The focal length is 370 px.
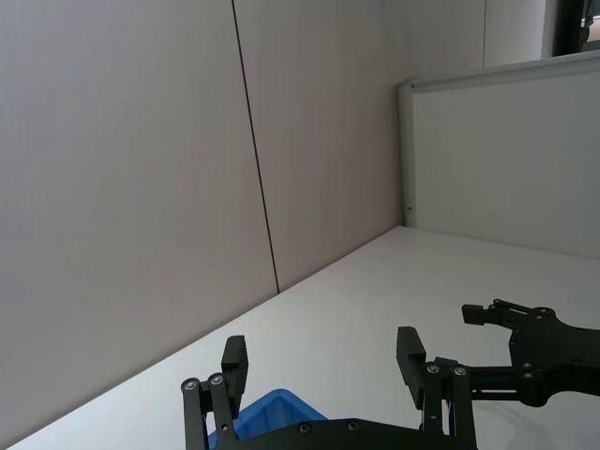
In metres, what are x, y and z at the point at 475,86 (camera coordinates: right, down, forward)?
(0.360, -0.275, 0.758)

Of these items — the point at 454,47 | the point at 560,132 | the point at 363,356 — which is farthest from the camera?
the point at 454,47

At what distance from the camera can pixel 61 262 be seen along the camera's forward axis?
44.0cm

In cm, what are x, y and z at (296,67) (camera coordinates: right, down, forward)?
(-0.9, -27.2, 65.7)

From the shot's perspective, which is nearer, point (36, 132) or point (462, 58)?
point (36, 132)

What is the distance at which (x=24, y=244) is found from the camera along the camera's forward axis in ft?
1.35

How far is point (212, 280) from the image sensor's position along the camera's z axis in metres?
0.60

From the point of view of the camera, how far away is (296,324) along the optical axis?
59.0cm

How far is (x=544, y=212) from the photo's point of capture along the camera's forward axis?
2.408 ft

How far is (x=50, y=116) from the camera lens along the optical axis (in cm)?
41.3

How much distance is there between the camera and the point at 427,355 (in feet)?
1.62

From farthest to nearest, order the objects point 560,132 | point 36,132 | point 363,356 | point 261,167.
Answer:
point 560,132
point 261,167
point 363,356
point 36,132

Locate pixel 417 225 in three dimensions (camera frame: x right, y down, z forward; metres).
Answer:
(0.296, 0.015, 0.945)

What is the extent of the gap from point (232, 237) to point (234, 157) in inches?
5.13

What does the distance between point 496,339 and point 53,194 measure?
1.953 feet

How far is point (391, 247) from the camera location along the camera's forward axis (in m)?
0.84

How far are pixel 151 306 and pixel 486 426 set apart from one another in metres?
0.44

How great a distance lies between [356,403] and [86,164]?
1.412ft

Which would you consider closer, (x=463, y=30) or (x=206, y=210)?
(x=206, y=210)

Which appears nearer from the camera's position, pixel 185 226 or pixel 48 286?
pixel 48 286

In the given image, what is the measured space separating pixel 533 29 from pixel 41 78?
1.77m

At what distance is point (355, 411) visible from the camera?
1.375 feet

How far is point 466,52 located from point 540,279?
0.78m
